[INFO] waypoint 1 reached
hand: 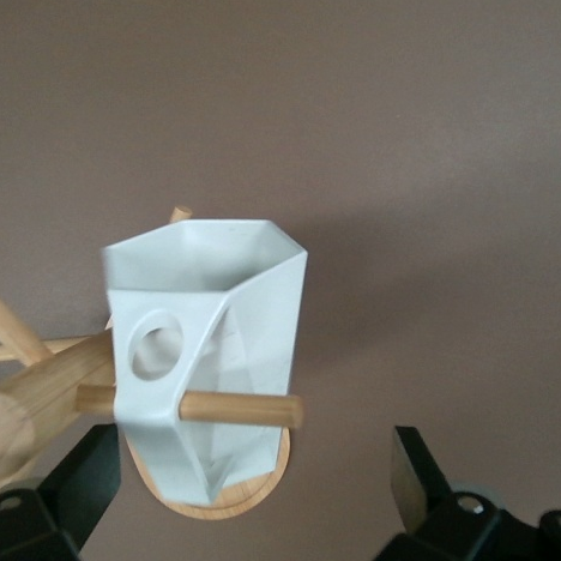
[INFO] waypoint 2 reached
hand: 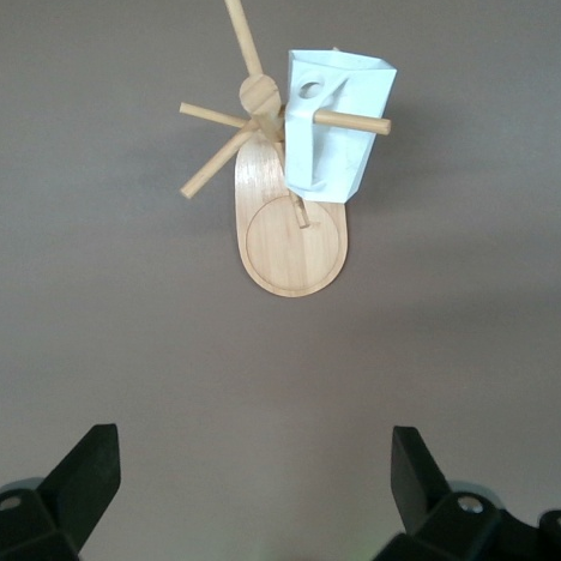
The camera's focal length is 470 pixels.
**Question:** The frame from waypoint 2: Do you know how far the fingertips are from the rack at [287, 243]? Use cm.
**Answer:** 44.1cm

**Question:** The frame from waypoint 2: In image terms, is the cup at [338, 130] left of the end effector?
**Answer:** No

